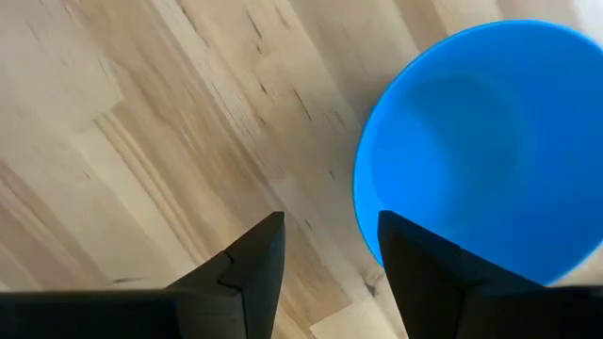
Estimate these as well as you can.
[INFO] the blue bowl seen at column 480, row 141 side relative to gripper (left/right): right
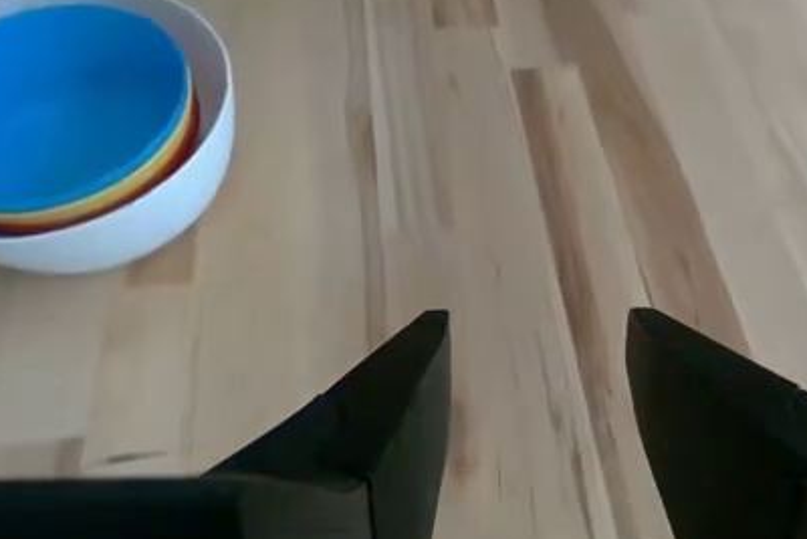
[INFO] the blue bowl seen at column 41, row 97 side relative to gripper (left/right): left
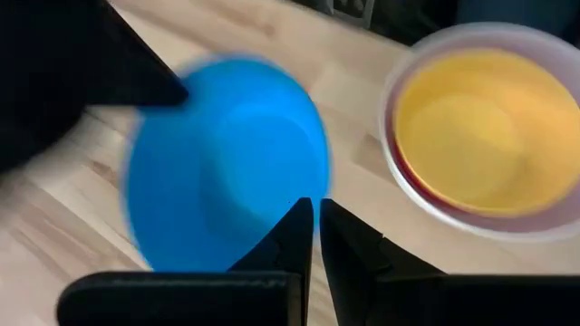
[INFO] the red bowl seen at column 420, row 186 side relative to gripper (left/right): right
